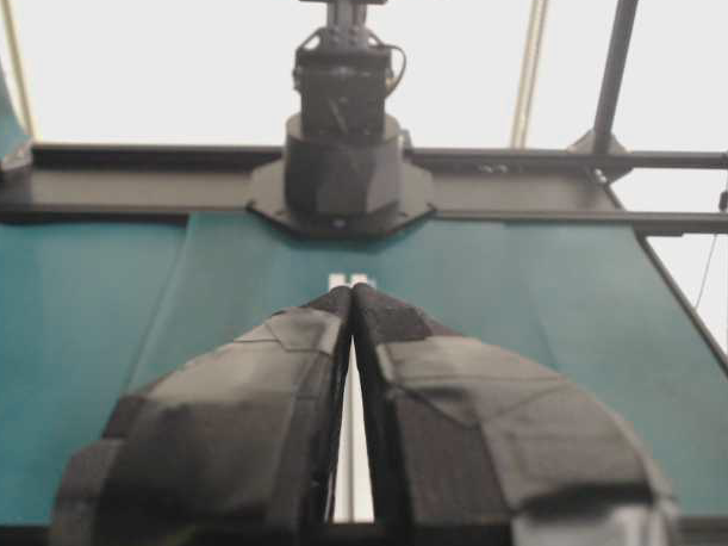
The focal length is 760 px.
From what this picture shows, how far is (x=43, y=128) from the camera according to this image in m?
1.334

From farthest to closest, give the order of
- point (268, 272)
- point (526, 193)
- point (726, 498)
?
point (526, 193) → point (268, 272) → point (726, 498)

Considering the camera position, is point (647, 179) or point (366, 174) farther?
point (647, 179)

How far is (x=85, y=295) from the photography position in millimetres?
665

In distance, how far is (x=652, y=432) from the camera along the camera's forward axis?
0.530 metres

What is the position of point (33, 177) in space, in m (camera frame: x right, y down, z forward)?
(-0.384, -0.112, 0.873)

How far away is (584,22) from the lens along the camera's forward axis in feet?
4.142

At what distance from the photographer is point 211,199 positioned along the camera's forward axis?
83.0cm

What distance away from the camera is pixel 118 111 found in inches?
51.64

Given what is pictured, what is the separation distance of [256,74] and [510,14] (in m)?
0.437

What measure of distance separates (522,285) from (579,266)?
71 mm

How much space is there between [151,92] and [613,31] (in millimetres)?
761

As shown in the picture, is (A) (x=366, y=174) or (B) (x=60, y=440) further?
(A) (x=366, y=174)

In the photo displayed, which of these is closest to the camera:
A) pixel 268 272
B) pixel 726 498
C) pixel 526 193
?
pixel 726 498

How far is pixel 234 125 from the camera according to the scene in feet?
4.304

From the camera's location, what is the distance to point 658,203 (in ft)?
3.232

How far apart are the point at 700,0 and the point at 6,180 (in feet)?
3.692

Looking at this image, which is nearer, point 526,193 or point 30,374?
point 30,374

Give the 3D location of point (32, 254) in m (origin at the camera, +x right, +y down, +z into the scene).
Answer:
(-0.320, -0.018, 0.726)

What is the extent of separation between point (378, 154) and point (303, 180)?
0.082 metres

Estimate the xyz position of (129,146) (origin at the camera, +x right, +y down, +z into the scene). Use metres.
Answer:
(-0.285, -0.154, 0.913)

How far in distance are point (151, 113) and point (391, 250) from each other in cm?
73.7

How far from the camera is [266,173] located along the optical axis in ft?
2.857
